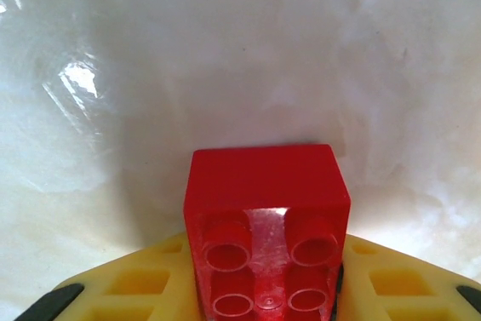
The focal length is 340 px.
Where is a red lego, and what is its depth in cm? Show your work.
Location: (266, 209)
Endpoints: (189, 236), (344, 236)
Size in pixels = 344 − 189 = 155 px
Physical size ≈ 3.1 cm
Depth = focal length × physical size ÷ size in pixels = 340 × 3.1 ÷ 155 = 6.8 cm
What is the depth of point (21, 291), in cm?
9.2
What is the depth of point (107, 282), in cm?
6.3
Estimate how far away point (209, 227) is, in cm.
6.3
